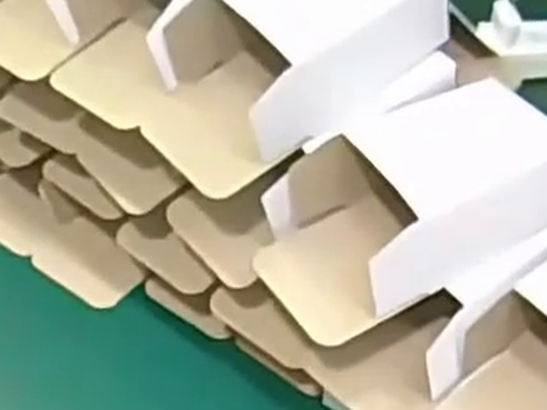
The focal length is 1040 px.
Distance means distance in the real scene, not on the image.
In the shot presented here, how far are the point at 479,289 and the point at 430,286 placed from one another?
0.02 metres

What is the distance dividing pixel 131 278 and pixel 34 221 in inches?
3.05

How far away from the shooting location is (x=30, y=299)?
57.7 centimetres

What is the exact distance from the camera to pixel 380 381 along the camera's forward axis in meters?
0.47

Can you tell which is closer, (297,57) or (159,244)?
(297,57)

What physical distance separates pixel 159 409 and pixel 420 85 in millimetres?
206

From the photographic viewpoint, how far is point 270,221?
0.48 m

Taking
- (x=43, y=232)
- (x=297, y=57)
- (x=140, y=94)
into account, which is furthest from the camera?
(x=43, y=232)

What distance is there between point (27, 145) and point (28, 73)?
94 millimetres

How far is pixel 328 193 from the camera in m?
0.49

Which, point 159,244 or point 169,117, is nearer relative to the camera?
point 169,117

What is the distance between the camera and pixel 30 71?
1.680 ft

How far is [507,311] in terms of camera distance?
0.47m

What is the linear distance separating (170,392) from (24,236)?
145 mm

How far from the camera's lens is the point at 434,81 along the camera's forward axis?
50.1cm

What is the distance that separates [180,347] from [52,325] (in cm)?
7.2

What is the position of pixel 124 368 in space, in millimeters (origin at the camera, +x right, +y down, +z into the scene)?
(-77, 85, 541)

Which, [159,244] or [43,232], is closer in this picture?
[159,244]

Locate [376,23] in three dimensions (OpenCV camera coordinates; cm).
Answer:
(4.7, -8.4, 47.7)

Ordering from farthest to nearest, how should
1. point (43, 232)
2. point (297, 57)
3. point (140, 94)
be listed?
point (43, 232) > point (140, 94) > point (297, 57)

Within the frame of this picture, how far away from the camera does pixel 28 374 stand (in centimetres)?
53.6

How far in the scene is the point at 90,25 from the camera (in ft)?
1.73

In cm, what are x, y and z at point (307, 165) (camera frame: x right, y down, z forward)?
(1.6, -1.8, 47.5)
